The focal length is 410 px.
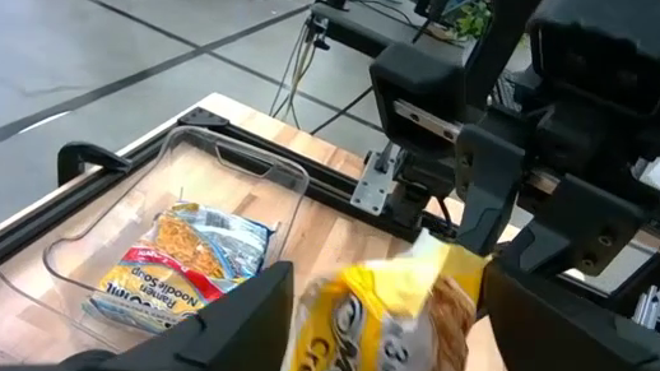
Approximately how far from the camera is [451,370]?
11.3cm

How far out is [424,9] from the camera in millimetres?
1170

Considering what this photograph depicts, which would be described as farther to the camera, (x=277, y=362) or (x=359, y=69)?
(x=359, y=69)

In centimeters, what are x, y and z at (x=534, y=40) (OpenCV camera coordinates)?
(6.8, -4.8, 13.5)

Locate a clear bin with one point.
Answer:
(250, 175)

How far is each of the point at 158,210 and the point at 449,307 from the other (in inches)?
18.84

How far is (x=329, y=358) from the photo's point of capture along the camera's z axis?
11.2cm

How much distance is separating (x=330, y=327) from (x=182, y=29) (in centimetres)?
350.7

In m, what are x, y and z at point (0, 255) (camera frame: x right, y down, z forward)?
(-0.315, 0.068, 0.409)

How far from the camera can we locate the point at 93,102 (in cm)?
216.6

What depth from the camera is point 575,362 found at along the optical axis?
0.220 feet

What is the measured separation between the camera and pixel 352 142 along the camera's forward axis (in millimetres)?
2570

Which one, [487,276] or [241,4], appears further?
[241,4]

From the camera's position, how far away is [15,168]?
167.4 centimetres

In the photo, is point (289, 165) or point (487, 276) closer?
point (487, 276)

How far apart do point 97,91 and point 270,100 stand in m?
0.971

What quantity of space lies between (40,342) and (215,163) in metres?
0.332

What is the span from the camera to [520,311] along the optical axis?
8.4cm
